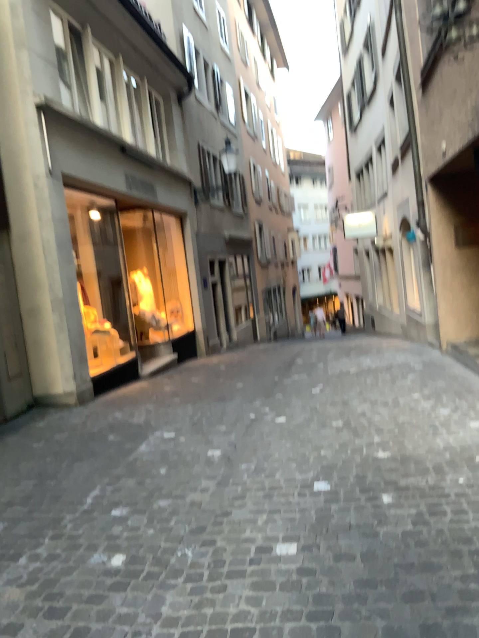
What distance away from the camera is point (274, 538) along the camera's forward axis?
266 centimetres

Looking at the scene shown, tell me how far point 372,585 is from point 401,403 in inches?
110

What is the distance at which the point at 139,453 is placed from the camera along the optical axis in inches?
165

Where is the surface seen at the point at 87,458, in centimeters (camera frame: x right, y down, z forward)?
(-118, 114, 416)

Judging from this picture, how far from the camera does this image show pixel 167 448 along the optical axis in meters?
4.29

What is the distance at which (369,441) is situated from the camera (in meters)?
3.92

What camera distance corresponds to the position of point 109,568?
8.43 ft

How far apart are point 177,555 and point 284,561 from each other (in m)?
0.54

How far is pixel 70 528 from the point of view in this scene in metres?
3.00

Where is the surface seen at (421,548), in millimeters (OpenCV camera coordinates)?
(818, 1055, 2385)

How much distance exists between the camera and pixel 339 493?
307 cm

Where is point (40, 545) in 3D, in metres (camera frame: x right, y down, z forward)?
(-1.05, 1.24, 2.83)

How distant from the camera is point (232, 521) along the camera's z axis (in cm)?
291

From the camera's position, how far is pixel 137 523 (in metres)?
3.00

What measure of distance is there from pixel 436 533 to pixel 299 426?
2.11 m
